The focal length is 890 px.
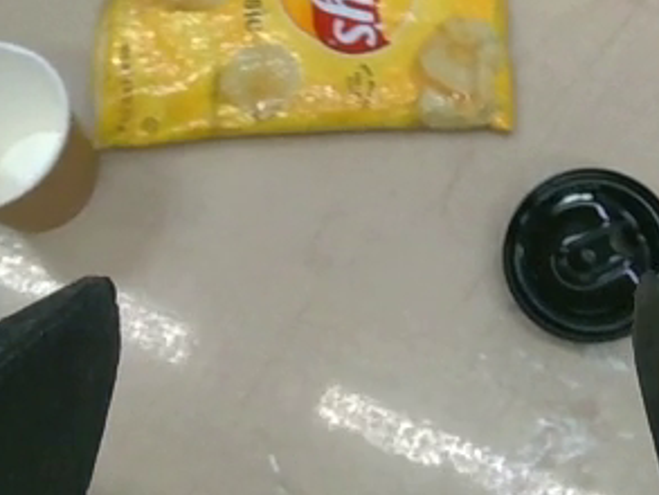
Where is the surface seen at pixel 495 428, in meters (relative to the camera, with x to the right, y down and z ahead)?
(0.088, 0.094, 0.466)

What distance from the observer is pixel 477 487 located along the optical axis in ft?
1.507

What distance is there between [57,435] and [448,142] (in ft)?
1.337

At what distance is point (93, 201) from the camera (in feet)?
1.691

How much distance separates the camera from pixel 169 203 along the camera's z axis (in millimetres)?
512

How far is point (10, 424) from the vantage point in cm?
11.0

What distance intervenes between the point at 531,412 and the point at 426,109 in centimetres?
17.5

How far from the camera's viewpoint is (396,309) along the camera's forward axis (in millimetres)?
486

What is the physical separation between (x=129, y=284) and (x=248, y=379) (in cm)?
8.6

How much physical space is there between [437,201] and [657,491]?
0.629 feet

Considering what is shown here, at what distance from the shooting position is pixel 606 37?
51.9cm

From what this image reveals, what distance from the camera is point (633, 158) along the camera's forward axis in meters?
0.498

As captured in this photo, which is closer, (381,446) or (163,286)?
(381,446)

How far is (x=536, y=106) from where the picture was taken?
0.510 m

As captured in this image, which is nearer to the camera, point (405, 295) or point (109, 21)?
point (405, 295)

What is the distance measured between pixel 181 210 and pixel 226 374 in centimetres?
9.7

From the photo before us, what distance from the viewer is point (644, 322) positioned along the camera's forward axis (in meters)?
0.141

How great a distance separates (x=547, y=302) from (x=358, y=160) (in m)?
0.135

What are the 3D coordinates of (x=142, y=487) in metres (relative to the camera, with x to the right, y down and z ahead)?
(-0.096, 0.123, 0.473)

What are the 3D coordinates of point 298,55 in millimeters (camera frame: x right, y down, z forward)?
(-18, -110, 502)

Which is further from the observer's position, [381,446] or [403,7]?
[403,7]
